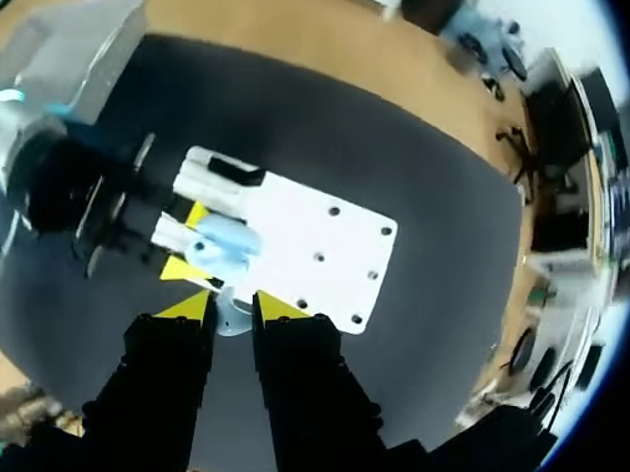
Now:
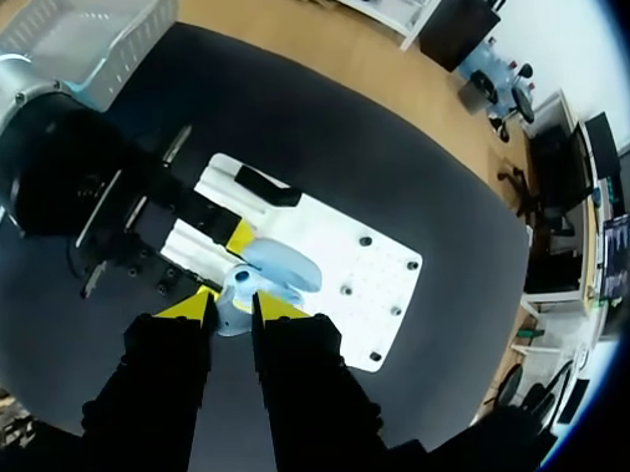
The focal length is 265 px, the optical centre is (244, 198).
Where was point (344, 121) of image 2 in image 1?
[306, 103]
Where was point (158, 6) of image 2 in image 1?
[127, 24]
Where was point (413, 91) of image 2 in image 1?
[399, 60]
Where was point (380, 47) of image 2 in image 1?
[360, 20]
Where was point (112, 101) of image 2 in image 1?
[99, 114]
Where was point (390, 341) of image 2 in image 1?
[371, 305]
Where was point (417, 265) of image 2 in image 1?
[391, 231]
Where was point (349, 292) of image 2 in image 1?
[321, 258]
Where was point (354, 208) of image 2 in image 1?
[322, 182]
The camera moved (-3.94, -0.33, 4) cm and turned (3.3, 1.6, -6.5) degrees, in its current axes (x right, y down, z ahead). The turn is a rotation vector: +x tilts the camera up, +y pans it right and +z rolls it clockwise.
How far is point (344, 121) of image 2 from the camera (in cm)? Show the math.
Same point in image 1: (306, 103)
Lens distortion: too large to triangulate
Estimated depth: about 32.6 cm
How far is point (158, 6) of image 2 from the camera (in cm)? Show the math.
Same point in image 1: (127, 24)
Lens distortion: too large to triangulate
Estimated depth: about 27.9 cm
